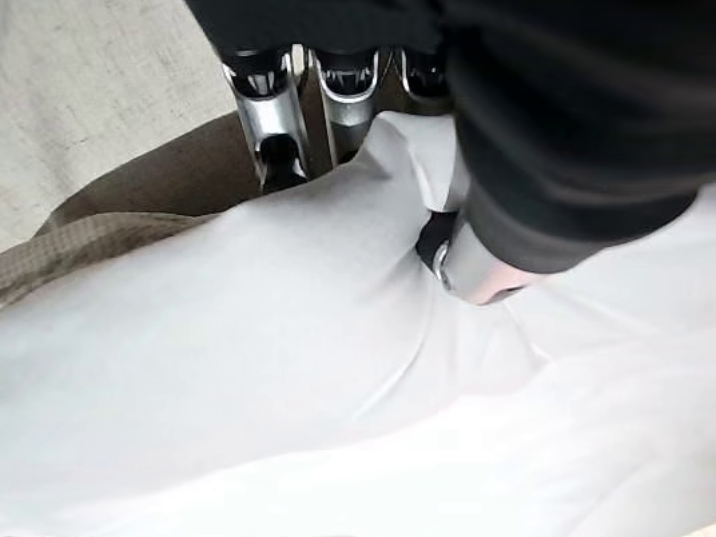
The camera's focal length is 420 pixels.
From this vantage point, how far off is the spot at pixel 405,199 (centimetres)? 12.6 cm
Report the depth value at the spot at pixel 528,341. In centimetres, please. 19.8 cm
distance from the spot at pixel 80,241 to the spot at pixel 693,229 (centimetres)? 24.6 cm
